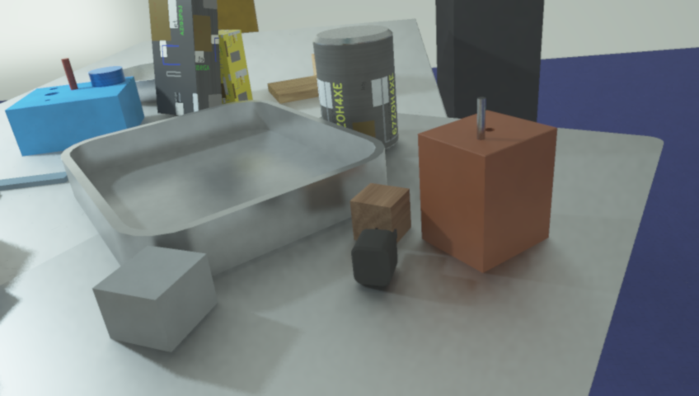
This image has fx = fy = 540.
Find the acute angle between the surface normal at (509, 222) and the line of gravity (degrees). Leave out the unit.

90

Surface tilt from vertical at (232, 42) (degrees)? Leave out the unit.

0

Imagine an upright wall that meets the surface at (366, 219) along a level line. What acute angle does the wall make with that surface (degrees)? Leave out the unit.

0

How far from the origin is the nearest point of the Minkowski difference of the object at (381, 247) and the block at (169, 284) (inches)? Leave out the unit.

3.2

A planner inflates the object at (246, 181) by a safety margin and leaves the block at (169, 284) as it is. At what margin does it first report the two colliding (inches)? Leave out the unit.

0.2

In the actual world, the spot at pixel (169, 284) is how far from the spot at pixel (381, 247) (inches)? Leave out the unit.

4.6

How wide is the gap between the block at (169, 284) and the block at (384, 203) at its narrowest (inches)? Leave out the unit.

4.0

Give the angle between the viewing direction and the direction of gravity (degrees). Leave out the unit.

64

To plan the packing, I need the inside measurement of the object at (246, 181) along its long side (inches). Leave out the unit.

9.3

